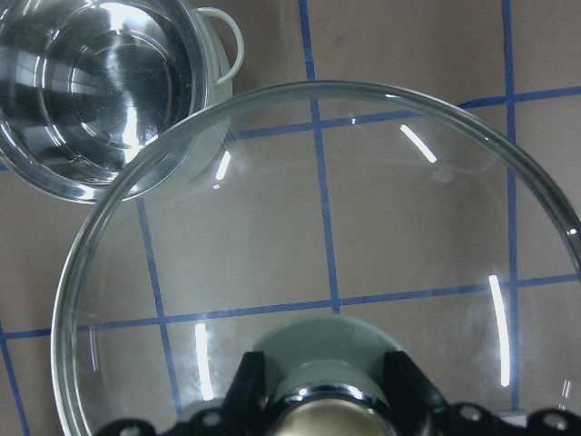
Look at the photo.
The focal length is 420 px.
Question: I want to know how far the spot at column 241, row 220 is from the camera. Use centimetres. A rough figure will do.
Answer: about 55cm

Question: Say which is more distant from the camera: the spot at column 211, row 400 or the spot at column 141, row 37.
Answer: the spot at column 211, row 400

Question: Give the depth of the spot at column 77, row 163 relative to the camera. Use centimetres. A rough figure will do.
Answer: about 46cm

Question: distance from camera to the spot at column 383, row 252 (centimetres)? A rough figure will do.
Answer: about 55cm

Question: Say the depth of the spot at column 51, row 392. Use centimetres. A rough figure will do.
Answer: about 61cm

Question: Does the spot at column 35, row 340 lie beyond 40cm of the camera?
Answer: yes

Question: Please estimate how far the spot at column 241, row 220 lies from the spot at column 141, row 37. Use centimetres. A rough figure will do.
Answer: about 24cm

